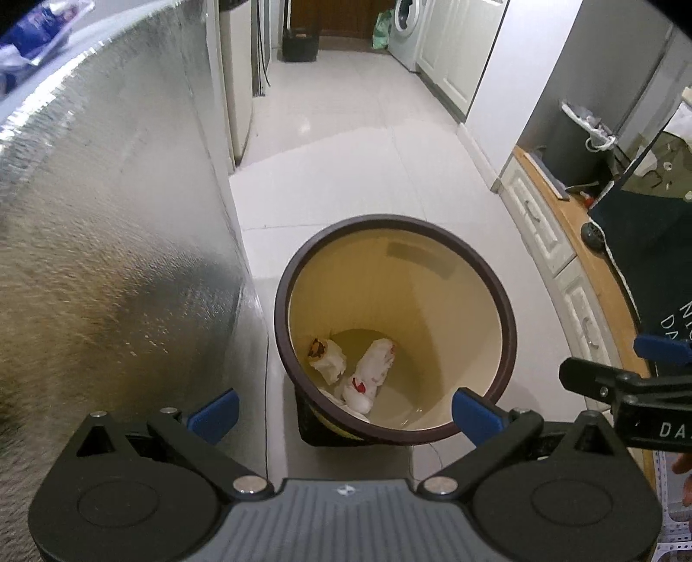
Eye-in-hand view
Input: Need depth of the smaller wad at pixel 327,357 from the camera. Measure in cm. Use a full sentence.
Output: The camera is separated from the smaller wad at pixel 327,357 by 49.8 cm.
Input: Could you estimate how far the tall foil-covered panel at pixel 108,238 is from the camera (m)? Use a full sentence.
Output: Looking through the camera, the tall foil-covered panel at pixel 108,238 is about 0.140 m away.
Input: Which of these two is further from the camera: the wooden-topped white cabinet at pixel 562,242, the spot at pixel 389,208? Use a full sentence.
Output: Out of the wooden-topped white cabinet at pixel 562,242 and the spot at pixel 389,208, the one further from the camera is the spot at pixel 389,208.
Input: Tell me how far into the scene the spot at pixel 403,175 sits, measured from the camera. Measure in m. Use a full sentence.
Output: The spot at pixel 403,175 has a depth from the camera of 1.194 m.
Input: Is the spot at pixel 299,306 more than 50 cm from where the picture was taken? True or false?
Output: False
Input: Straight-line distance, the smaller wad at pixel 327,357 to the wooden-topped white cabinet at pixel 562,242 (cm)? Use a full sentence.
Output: The vector from the smaller wad at pixel 327,357 to the wooden-topped white cabinet at pixel 562,242 has a length of 89.9 cm.
